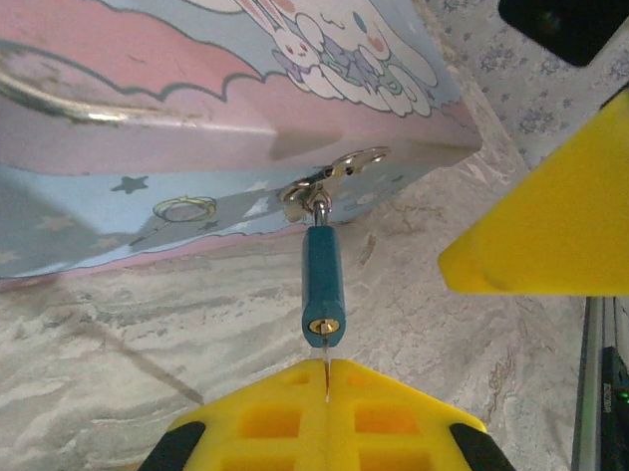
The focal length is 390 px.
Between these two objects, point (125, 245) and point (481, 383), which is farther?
point (481, 383)

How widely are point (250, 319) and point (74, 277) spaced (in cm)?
5.7

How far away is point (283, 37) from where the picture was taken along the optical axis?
0.09m

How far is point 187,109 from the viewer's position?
6.0 cm

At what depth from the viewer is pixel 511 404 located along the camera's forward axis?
9.34 inches

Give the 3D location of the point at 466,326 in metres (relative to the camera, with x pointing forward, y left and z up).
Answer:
(0.241, -0.094, -0.056)

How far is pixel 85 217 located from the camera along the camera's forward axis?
78 mm

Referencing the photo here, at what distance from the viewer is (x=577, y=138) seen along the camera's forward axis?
6.6cm

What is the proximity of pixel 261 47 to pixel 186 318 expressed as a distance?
0.08 meters

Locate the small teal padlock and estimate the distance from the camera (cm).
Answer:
(323, 282), 9.6 cm

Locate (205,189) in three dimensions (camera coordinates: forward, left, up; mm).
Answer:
(87, 24, 10)

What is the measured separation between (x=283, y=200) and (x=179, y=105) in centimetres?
6.0

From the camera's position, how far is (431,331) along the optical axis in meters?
0.21

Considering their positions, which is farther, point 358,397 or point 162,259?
point 162,259

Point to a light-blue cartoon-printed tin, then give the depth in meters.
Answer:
[196, 117], 0.060 meters

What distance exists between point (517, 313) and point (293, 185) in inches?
10.63

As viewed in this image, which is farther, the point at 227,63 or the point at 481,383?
the point at 481,383

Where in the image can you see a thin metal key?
(325,353)

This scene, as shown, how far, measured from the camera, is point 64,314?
4.02 inches

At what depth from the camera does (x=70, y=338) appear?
101 millimetres
